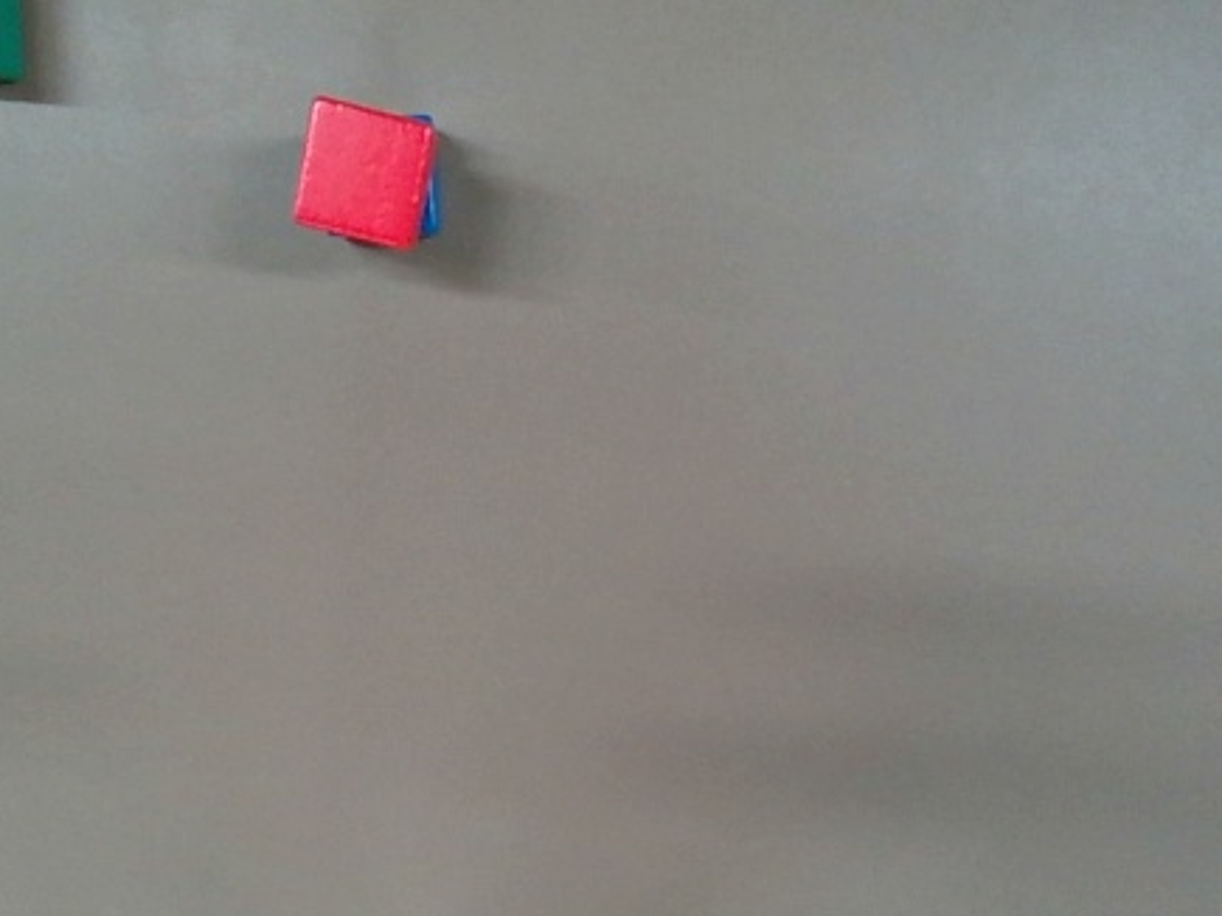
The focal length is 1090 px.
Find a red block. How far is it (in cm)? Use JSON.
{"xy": [358, 167], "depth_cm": 43.9}
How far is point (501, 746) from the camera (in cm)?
61.9
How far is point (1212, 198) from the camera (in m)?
0.521
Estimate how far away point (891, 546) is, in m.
0.579
